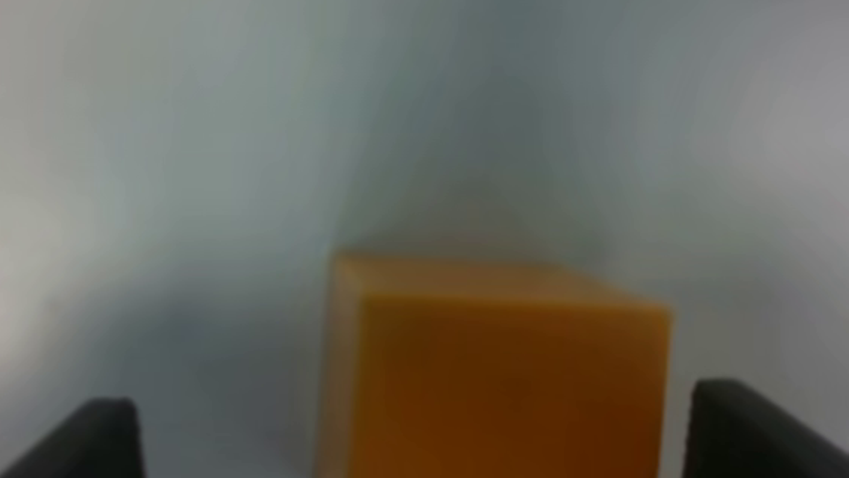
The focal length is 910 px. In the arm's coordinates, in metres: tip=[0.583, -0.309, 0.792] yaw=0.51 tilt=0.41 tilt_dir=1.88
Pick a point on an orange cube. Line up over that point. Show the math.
Orange cube: at (491, 414)
Going straight down, the gripper lands at: (393, 432)
Gap right in the image ≈ 0.012 m
Gap up in the image ≈ 0.003 m
Image right, in the arm's axes = (cos(yaw), sin(yaw)) = (cos(0.51), sin(0.51)) = (0.873, 0.488)
Image up, in the arm's axes = (-sin(yaw), cos(yaw)) = (-0.488, 0.873)
Move = gap right × image right + gap up × image up = 0.012 × (0.873, 0.488) + 0.003 × (-0.488, 0.873) = (0.009, 0.008) m
Target = tip + move = (0.583, -0.309) + (0.009, 0.008) = (0.592, -0.301) m
Length of the move = √(0.009² + 0.008²) = 0.012 m
Lined up before the move (within 0.02 m)? 0.012 < 0.02, so yes
